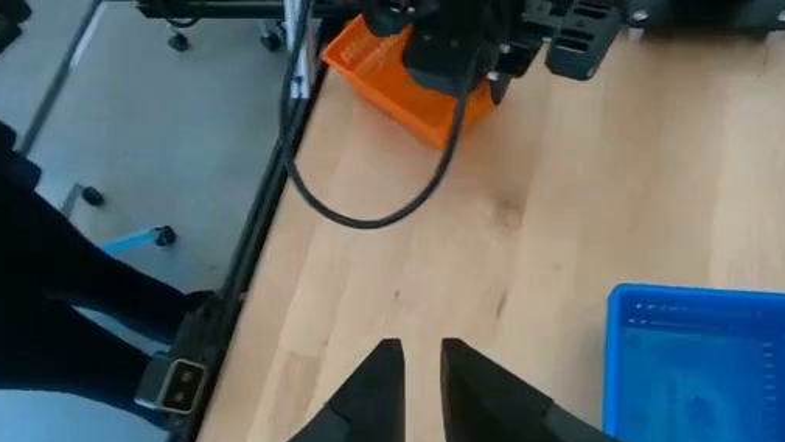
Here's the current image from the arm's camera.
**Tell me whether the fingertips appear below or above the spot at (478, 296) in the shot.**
below

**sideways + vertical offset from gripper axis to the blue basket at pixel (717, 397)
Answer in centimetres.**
right: 22.5 centimetres, down: 14.2 centimetres

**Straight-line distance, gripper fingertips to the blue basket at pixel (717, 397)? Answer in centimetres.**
about 33.3 centimetres

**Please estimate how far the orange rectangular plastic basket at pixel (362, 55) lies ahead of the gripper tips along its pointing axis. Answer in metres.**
about 0.438 metres

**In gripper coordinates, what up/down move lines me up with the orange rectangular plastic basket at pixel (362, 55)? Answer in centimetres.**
up: 8.8 centimetres

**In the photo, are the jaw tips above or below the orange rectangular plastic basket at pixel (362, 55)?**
below

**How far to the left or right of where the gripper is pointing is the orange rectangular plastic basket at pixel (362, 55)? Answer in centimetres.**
left: 2.4 centimetres

